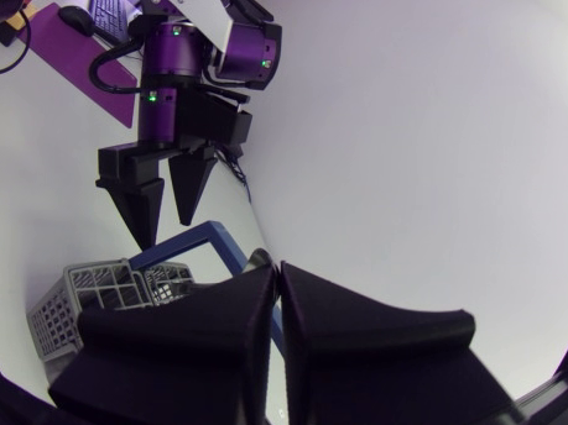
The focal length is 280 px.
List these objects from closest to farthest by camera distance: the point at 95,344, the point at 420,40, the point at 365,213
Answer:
1. the point at 95,344
2. the point at 365,213
3. the point at 420,40

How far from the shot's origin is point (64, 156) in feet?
1.01

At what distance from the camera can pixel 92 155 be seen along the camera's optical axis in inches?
14.57

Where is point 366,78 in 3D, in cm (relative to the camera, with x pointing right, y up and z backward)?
(33.0, 52.6, -98.7)

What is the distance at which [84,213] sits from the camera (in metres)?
0.31

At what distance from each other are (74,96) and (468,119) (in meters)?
1.06

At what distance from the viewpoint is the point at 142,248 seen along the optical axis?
0.23 meters

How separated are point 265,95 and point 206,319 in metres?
1.28

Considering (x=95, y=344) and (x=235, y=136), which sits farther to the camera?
(x=235, y=136)

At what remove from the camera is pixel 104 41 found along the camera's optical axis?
53.9 cm

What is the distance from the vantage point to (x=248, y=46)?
7.91 inches

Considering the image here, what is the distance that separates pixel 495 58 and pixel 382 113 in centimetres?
56.1

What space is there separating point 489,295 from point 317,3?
1.71 metres

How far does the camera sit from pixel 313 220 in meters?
0.89

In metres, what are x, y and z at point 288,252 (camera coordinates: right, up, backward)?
(0.016, -0.128, -0.891)

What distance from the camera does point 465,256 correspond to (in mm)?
642

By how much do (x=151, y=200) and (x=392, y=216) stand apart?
714 mm

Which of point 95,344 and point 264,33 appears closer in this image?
point 95,344

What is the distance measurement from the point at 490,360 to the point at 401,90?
929mm

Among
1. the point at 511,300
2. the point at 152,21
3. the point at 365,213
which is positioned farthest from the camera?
the point at 365,213

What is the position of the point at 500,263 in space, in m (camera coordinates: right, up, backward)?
(0.581, -0.148, -0.584)

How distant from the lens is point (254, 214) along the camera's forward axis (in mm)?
1000

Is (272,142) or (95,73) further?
(272,142)
